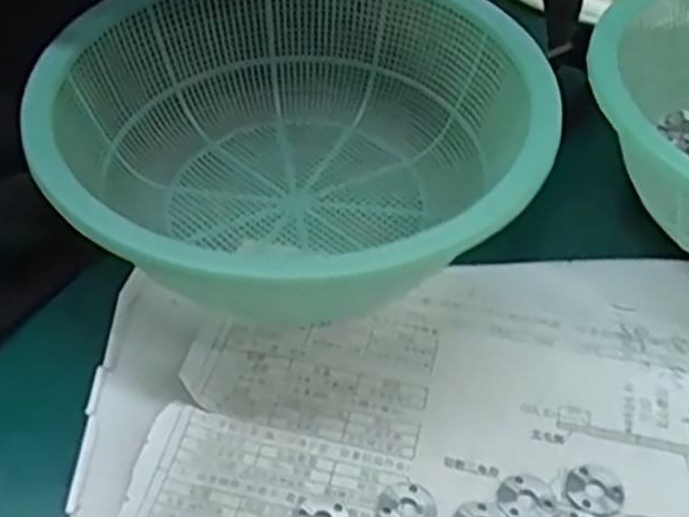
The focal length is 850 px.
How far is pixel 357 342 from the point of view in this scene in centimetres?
30.4

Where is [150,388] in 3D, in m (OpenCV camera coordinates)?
(-0.065, 0.043, 0.283)

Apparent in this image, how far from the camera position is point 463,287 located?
1.063ft

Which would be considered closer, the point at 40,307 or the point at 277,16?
the point at 40,307

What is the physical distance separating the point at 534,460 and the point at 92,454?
13.9 centimetres

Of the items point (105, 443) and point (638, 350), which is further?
point (638, 350)

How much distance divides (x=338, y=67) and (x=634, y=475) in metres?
0.219

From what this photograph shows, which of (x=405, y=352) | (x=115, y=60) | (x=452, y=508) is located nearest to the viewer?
(x=452, y=508)

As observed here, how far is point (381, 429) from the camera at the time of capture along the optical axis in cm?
28.0

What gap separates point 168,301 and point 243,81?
0.124m

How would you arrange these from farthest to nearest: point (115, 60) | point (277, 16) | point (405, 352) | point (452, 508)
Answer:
point (277, 16) → point (115, 60) → point (405, 352) → point (452, 508)

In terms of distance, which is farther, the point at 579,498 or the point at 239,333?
the point at 239,333

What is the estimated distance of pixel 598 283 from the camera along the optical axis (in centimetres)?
32.3

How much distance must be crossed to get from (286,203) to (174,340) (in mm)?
84

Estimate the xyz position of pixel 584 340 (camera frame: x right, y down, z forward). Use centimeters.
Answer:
(8.5, 2.9, 30.6)

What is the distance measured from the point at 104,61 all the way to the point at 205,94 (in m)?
0.054

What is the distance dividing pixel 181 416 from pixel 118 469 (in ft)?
0.084

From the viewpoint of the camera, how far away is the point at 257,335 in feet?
1.003

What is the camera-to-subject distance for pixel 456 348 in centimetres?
30.3

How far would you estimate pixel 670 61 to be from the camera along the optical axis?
0.400m

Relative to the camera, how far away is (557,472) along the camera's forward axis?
270mm

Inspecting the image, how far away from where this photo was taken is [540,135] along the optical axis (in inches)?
11.46

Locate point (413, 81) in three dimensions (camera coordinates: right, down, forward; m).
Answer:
(0.031, -0.079, 0.379)
